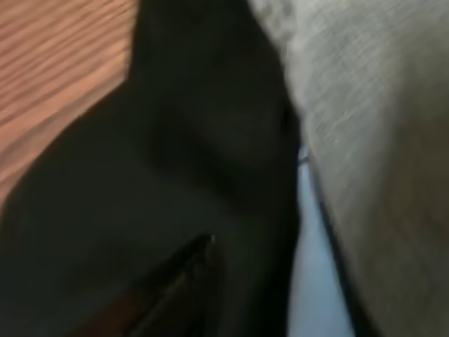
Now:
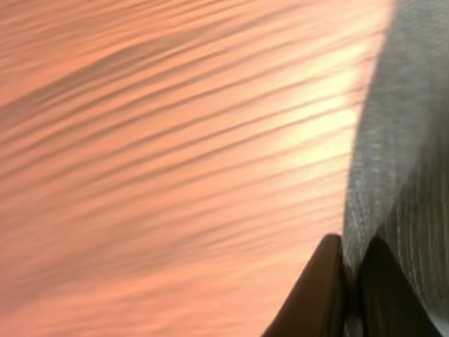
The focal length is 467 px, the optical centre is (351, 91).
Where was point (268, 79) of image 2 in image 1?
out of view
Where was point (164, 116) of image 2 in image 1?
out of view
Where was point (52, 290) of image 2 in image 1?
out of view
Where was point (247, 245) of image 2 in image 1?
out of view
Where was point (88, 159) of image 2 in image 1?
out of view
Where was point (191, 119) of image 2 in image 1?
out of view
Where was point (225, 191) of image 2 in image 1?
out of view
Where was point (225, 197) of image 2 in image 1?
out of view
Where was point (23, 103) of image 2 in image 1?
out of view
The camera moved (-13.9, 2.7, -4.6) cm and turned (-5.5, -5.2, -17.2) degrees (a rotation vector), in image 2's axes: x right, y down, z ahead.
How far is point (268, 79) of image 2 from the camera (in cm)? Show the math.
In image 1: out of view, so can't triangulate
Estimated depth ≈ 23.9 cm
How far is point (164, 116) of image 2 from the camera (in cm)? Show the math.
In image 1: out of view, so can't triangulate
Estimated depth ≈ 24.5 cm
